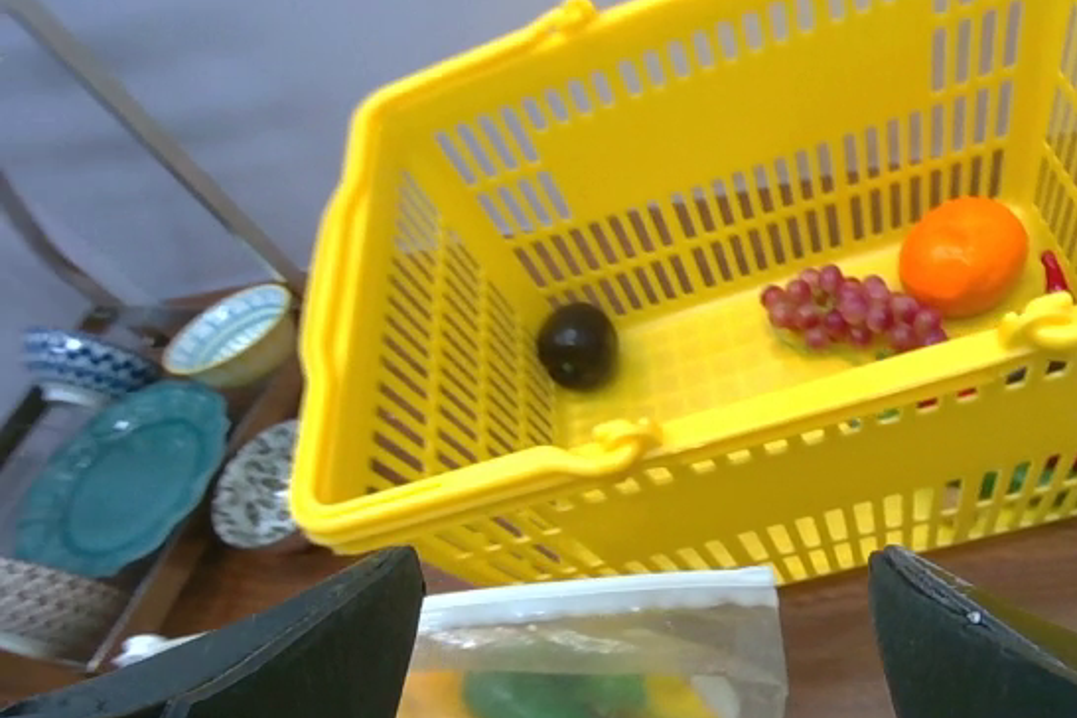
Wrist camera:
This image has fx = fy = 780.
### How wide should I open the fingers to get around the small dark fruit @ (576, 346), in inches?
Maybe 2.4 inches.

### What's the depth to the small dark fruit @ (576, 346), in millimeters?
Close to 572 millimeters.

